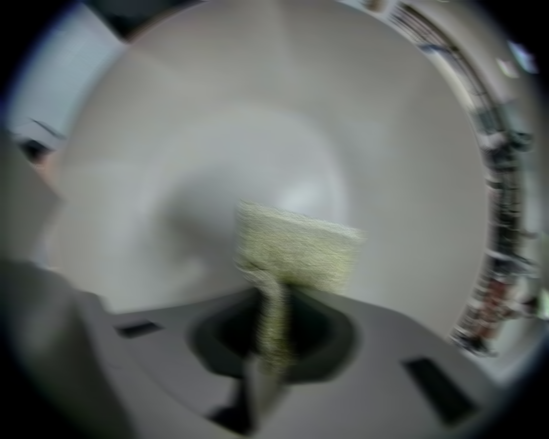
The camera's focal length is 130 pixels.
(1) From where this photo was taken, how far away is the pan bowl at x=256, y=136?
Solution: ~98mm
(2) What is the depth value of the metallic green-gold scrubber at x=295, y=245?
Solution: ~111mm
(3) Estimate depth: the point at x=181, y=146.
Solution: ~92mm
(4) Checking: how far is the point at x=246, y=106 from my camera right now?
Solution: ~93mm
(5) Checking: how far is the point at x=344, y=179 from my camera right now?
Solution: ~104mm
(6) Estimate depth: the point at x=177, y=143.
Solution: ~91mm
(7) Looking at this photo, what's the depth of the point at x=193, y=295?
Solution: ~109mm
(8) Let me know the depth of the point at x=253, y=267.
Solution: ~108mm
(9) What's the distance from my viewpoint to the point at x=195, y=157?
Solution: ~95mm
